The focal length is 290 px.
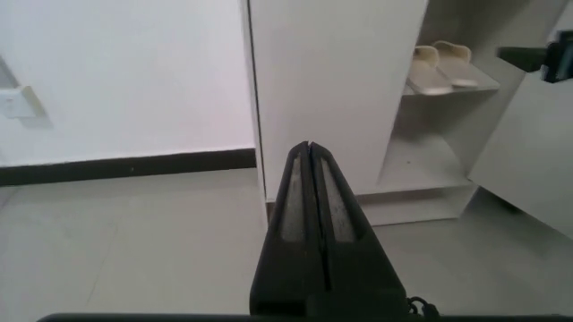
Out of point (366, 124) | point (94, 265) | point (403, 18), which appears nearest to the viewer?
point (403, 18)

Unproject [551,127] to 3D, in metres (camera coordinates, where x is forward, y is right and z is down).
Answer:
(0.448, 0.424, -0.058)

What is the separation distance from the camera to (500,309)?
1.758ft

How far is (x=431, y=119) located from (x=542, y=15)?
0.314m

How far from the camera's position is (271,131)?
454 mm

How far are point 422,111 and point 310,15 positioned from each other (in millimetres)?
492

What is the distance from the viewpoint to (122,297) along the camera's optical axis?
0.558 m

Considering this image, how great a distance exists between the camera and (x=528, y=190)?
1.681 ft

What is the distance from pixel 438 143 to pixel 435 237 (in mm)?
217

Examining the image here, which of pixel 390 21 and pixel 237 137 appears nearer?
pixel 390 21

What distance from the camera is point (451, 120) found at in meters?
0.641

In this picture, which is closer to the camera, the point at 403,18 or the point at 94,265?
the point at 403,18

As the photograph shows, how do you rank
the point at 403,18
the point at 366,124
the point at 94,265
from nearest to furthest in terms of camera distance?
1. the point at 403,18
2. the point at 366,124
3. the point at 94,265

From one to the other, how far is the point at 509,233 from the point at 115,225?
920 mm

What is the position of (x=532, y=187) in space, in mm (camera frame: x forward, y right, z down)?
(506, 444, 41)

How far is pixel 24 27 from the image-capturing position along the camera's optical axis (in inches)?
21.33

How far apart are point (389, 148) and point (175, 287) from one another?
54.5 cm

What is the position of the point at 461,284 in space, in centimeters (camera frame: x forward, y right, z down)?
(57.7, 36.1, 24.5)

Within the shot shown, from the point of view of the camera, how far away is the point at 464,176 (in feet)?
1.953

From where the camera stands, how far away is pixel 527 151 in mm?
487

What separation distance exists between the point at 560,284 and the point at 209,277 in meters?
0.712

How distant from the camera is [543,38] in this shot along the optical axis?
41.6 centimetres

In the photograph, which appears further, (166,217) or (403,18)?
(166,217)
